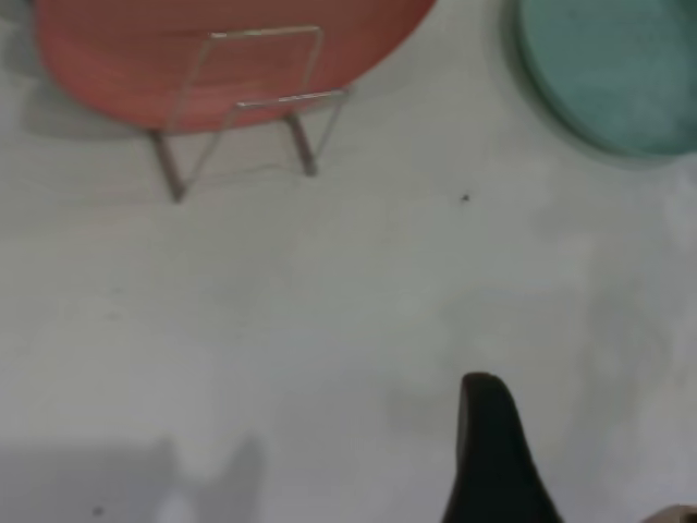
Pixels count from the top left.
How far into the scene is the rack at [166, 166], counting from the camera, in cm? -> 38.9
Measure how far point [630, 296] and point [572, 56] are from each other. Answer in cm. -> 18.8
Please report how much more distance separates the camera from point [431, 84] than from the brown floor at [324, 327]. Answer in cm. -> not in the image
